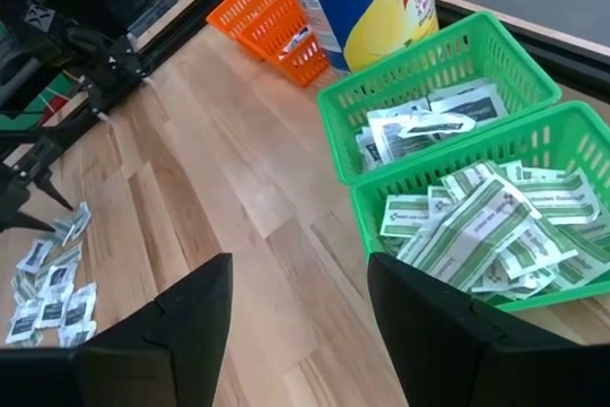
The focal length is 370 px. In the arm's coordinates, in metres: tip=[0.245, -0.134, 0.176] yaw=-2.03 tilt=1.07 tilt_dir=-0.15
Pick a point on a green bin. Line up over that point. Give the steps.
Green bin: pixel (473, 51)
Going straight down, the gripper lands at: (425, 375)
Gap right in the image: about 0.105 m
Gap up in the image: about 0.239 m
Image right, in the arm's axes = (cos(yaw), sin(yaw)) = (cos(-2.03), sin(-2.03)) = (-0.443, -0.896)
Image up, in the arm's axes = (-sin(yaw), cos(yaw)) = (0.896, -0.443)
Move = gap right * image right + gap up * image up = 0.105 * (-0.443, -0.896) + 0.239 * (0.896, -0.443) = (0.168, -0.200) m
Goal = tip + move = (0.245, -0.134) + (0.168, -0.200) = (0.413, -0.334) m
Length of the move = sqrt(0.168^2 + (-0.200)^2) = 0.261 m
Lined up before the move (within 0.02 m)? 0.261 >= 0.02, so no
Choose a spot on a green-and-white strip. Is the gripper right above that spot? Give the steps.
Green-and-white strip: pixel (479, 230)
Going straight down, the gripper lands at: (425, 375)
Gap right in the image: about 0.056 m
Gap up in the image: about 0.061 m
Image right, in the arm's axes = (cos(yaw), sin(yaw)) = (cos(-2.03), sin(-2.03)) = (-0.443, -0.896)
Image up, in the arm's axes = (-sin(yaw), cos(yaw)) = (0.896, -0.443)
Move = gap right * image right + gap up * image up = 0.056 * (-0.443, -0.896) + 0.061 * (0.896, -0.443) = (0.030, -0.077) m
Goal = tip + move = (0.245, -0.134) + (0.030, -0.077) = (0.275, -0.211) m
Length of the move = sqrt(0.030^2 + (-0.077)^2) = 0.083 m
Lined up (within 0.02 m)? 0.083 >= 0.02, so no
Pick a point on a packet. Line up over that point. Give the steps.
Packet: pixel (81, 301)
Going straight down, the gripper lands at: (425, 375)
Gap right in the image: about -0.379 m
Gap up in the image: about 0.117 m
Image right, in the arm's axes = (cos(yaw), sin(yaw)) = (cos(-2.03), sin(-2.03)) = (-0.443, -0.896)
Image up, in the arm's axes = (-sin(yaw), cos(yaw)) = (0.896, -0.443)
Move = gap right * image right + gap up * image up = -0.379 * (-0.443, -0.896) + 0.117 * (0.896, -0.443) = (0.273, 0.288) m
Goal = tip + move = (0.245, -0.134) + (0.273, 0.288) = (0.518, 0.154) m
Length of the move = sqrt(0.273^2 + 0.288^2) = 0.397 m
Lined up before the move (within 0.02 m)? 0.397 >= 0.02, so no
